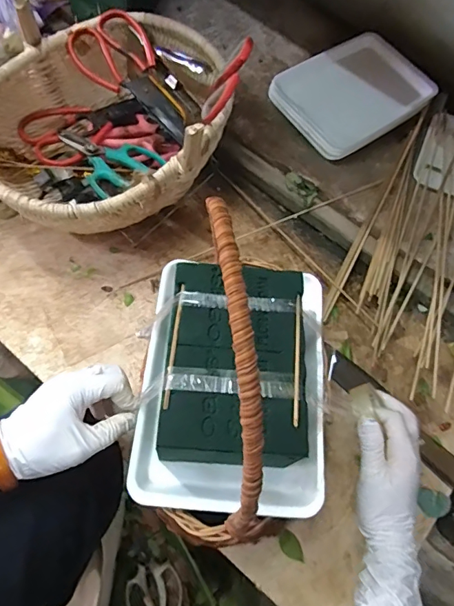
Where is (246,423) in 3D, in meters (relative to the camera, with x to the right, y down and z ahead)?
(0.011, 0.068, 0.252)

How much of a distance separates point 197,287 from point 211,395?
90mm

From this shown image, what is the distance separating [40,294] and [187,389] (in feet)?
1.130

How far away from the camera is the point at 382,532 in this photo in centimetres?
39.2

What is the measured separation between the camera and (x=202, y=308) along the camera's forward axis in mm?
363

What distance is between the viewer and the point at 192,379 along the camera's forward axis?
33.6 cm

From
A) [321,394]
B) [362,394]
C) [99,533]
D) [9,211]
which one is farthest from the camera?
[9,211]

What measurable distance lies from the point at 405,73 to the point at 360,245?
1.098 ft

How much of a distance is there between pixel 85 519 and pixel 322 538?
261 mm

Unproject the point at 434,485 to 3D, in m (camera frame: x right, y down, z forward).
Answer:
(0.245, 0.216, 0.524)

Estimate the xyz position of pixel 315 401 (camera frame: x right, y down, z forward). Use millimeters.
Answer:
(80, 90, 405)

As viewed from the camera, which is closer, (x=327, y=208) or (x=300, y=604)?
(x=300, y=604)

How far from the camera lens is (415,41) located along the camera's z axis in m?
0.784

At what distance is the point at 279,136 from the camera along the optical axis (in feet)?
2.350

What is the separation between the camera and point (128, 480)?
0.359 meters

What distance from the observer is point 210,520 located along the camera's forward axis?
1.185 feet

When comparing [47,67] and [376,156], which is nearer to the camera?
[47,67]

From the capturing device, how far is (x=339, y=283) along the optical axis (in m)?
0.618

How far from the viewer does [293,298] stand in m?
0.380

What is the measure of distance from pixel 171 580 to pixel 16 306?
22.59 inches

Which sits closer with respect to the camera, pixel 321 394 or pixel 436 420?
pixel 321 394

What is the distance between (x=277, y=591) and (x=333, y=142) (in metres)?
0.584

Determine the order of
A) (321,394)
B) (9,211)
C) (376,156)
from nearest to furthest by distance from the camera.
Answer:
(321,394), (9,211), (376,156)
